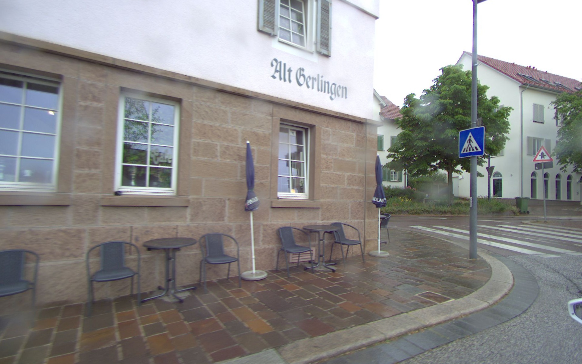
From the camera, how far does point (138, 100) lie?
4516 mm

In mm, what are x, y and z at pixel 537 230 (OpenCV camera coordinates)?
(8884, 1615, 10841)

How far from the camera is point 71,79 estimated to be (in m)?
3.81

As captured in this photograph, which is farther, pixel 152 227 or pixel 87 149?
pixel 152 227

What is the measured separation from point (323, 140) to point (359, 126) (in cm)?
109

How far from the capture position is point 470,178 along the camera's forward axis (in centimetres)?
3107

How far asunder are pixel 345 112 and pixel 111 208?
4670 mm

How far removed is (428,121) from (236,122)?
16.9 m

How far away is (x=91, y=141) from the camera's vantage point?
393cm

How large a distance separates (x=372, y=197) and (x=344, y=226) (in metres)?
0.90

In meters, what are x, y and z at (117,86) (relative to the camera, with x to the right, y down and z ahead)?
(-2.49, -1.32, 4.22)

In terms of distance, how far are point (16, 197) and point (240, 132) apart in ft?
9.87

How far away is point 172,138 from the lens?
4714 mm

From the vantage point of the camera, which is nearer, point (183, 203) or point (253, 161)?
point (183, 203)

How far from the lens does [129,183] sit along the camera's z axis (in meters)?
4.36

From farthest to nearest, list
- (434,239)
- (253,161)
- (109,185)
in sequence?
(434,239) > (253,161) > (109,185)

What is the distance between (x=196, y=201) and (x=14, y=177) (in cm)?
220

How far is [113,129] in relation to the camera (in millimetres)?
4244

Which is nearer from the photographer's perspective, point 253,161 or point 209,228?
point 209,228

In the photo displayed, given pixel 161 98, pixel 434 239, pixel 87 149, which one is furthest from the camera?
pixel 434 239

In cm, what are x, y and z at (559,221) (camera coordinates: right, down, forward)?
(1166, 158, 1307)

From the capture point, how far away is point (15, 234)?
11.4 feet

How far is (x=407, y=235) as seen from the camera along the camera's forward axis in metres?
8.97
